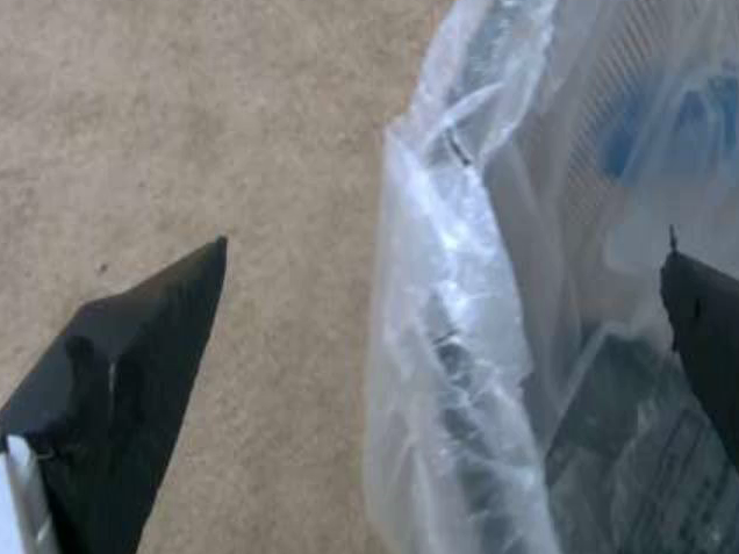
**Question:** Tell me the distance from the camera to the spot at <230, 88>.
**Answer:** 49.5 cm

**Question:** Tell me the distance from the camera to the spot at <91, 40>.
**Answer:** 53.2 cm

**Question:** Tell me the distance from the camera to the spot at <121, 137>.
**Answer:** 48.9 cm

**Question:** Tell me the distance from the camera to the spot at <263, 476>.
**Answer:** 38.0 cm

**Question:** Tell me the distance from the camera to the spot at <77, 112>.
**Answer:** 50.3 cm

